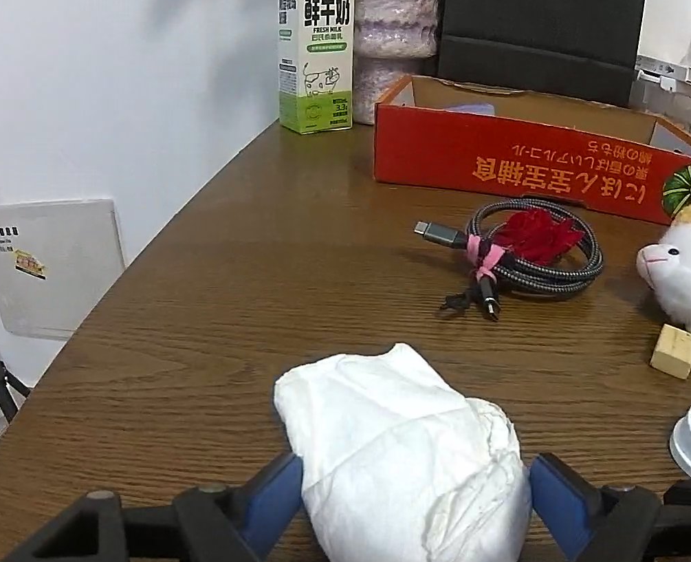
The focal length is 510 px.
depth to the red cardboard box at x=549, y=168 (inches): 15.6
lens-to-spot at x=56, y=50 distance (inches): 28.8
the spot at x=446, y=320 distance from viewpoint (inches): 10.3
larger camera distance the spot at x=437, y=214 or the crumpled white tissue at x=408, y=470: spot at x=437, y=214
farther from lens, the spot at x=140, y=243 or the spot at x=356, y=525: spot at x=140, y=243
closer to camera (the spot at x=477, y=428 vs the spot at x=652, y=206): spot at x=477, y=428
